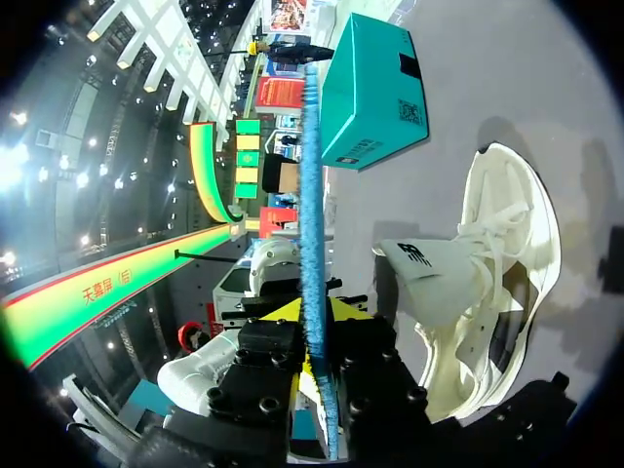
What's the length of the vector from the spot at (x=191, y=114) to the spot at (x=417, y=377) (cm)? Answer in JSON.
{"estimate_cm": 835}

Guess how far the spot at (x=359, y=174) is from the lens. (in cm) Answer in JSON.
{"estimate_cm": 64}

Quick one: depth of the spot at (x=191, y=114) (cm)? Answer in JSON.
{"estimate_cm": 570}

How far from the spot at (x=351, y=193) is the spot at (x=208, y=216) (cm)? Answer in JSON.
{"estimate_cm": 787}

Seen from the camera, which is farther off, the spot at (x=351, y=193) or the spot at (x=208, y=216)? Answer in JSON.
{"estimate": "spot at (x=208, y=216)"}

From the viewpoint of this shot, is the spot at (x=392, y=184) under 60 cm away? Answer in JSON.
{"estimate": true}

What's the 3D distance the spot at (x=392, y=184) to the spot at (x=257, y=124) (cm)? Answer in JSON.
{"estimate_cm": 754}

depth from camera for the spot at (x=257, y=124)
(in cm) Answer in JSON.
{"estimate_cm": 668}

